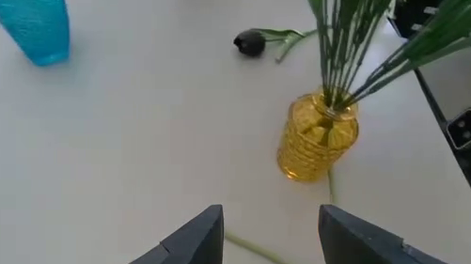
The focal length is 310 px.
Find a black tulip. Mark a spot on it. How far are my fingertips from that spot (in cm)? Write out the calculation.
Where the fingertips would meet: pixel (272, 224), depth ≈ 11.0 cm
Black tulip: pixel (251, 41), depth ≈ 44.1 cm
Ahead = object depth − fingertip depth = 44.1 − 11.0 = 33.1 cm
Right of the fingertips ≈ 0.1 cm
Down from the fingertips ≈ -20.7 cm
Straight-line distance = √(ahead² + right² + down²) = √(33.1² + 0.1² + (-20.7)²) = 39.0 cm
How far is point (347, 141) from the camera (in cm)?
29.8
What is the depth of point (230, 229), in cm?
30.3
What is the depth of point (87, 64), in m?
0.39
